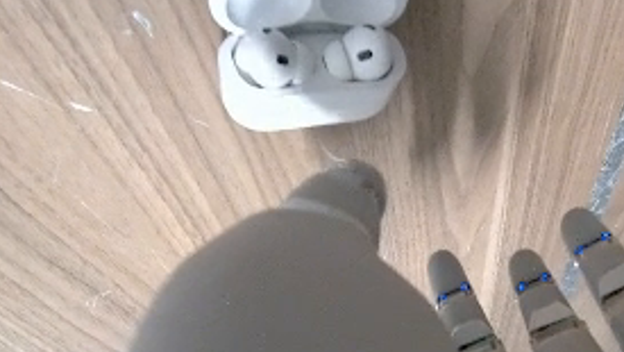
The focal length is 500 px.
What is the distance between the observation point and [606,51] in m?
0.225

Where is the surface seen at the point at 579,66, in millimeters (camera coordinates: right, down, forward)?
(125, -47, 228)

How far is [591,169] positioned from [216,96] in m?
0.219

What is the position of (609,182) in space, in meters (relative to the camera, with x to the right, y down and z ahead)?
(0.190, 0.002, 0.298)

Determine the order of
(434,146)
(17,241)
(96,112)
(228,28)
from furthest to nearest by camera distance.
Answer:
(434,146)
(17,241)
(96,112)
(228,28)

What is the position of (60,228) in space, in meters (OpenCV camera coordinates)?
(-0.092, 0.021, 0.214)

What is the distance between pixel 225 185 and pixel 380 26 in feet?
0.291

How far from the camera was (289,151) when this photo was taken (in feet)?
0.712

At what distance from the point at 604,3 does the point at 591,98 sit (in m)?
0.049

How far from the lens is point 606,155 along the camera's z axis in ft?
0.915

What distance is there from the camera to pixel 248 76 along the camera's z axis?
0.170 metres

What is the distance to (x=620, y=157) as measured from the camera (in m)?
0.285

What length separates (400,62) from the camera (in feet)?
0.615

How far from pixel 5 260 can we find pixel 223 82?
11.2cm

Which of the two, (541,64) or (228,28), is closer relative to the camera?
(228,28)

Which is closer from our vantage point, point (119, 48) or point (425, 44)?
point (119, 48)

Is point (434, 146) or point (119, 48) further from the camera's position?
point (434, 146)

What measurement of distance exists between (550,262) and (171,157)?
27.0 cm

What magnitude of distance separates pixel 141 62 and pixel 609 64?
199mm

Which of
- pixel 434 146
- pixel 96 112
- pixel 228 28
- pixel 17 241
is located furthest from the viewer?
pixel 434 146

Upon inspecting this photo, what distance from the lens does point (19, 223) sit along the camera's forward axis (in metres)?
0.208

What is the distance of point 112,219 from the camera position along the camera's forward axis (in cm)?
21.7

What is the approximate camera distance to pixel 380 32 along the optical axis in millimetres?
172
